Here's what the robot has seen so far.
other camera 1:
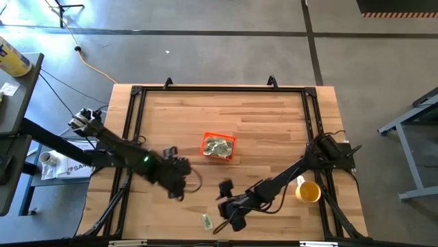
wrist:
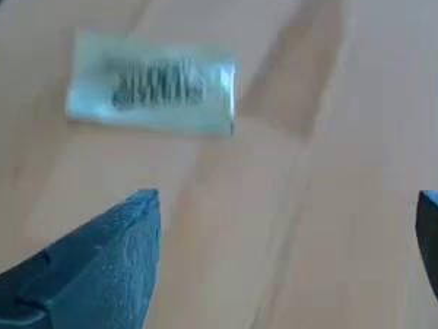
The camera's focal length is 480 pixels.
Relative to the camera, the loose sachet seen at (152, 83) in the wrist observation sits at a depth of one hundred eighty-one millimetres.
